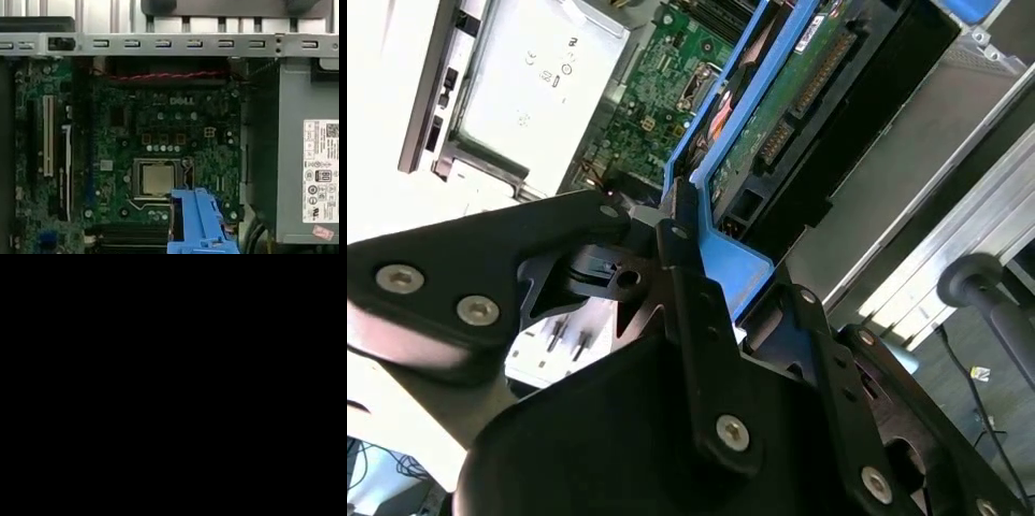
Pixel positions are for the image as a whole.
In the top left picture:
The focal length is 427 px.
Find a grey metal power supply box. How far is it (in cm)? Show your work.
Location: (326, 157)
Opposite edges: (328, 59), (328, 240)
Apparent size = 240 - 59 = 181 px
Actual size ~ 13.4 cm
Distance = focal length * actual size / apparent size = 427 * 13.4 / 181 = 31.6 cm
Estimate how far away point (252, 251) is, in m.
0.459
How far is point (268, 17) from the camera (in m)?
0.465
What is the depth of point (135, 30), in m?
0.469
